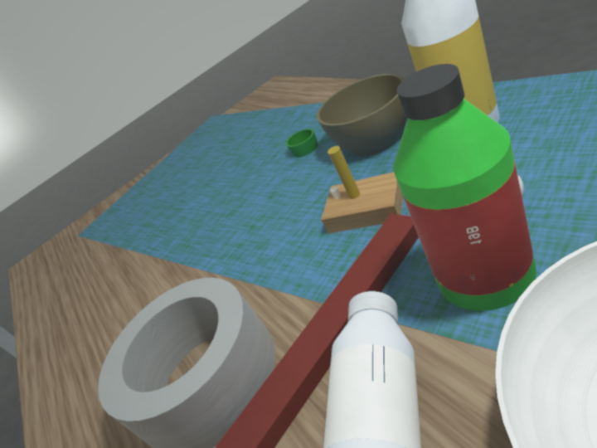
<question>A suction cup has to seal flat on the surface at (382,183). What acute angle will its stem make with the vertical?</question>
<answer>0°</answer>
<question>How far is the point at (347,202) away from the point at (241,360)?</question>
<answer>17.1 centimetres</answer>
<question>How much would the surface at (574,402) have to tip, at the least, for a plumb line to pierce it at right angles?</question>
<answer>29°</answer>
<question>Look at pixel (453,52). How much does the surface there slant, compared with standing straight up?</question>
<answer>0°</answer>
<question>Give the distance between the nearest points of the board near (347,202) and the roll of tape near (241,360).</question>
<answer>10.0 centimetres</answer>
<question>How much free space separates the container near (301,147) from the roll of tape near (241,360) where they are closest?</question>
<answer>22.9 centimetres</answer>
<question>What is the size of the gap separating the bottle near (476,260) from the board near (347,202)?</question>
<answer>6.1 centimetres</answer>
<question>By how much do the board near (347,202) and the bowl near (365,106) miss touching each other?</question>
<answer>5.1 centimetres</answer>
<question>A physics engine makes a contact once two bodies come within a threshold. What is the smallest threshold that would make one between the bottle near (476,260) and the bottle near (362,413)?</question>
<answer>3.1 centimetres</answer>
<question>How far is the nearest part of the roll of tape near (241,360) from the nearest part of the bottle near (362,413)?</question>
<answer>5.8 centimetres</answer>
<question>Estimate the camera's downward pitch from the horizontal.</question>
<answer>33°</answer>
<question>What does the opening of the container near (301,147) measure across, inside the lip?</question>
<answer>3.2 centimetres</answer>
